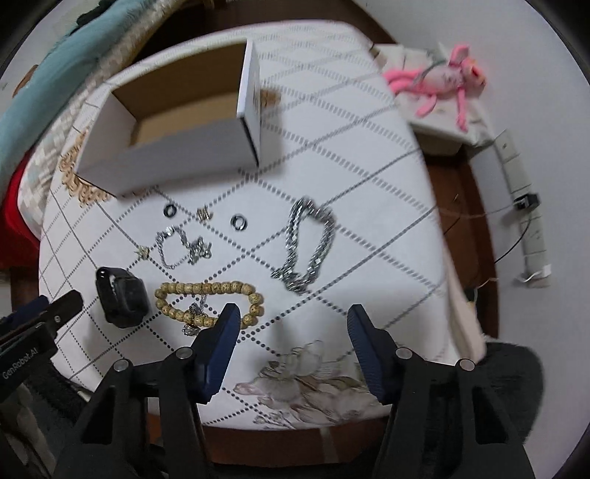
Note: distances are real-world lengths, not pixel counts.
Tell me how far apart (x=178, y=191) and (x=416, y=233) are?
0.736 ft

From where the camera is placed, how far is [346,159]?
7.61 inches

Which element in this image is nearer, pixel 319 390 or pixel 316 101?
pixel 319 390

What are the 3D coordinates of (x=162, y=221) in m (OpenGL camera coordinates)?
(-0.126, 0.028, -0.192)

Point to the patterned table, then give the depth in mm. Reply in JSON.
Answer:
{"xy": [368, 155], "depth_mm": 193}

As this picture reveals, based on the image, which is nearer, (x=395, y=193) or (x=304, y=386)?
(x=304, y=386)

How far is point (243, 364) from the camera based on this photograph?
17.0 cm

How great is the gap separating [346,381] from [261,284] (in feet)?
0.358

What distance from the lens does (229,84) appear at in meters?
0.199

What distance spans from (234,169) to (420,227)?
0.176 metres

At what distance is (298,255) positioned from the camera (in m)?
0.182

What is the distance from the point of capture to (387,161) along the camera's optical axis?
19.1 cm

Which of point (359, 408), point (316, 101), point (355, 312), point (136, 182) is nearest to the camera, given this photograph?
point (355, 312)

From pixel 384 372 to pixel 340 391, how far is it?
124mm

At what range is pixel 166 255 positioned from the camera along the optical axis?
0.611ft

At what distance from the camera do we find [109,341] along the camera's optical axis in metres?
0.174

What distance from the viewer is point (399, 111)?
201 millimetres

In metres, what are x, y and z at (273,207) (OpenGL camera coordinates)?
(-0.016, 0.036, -0.189)
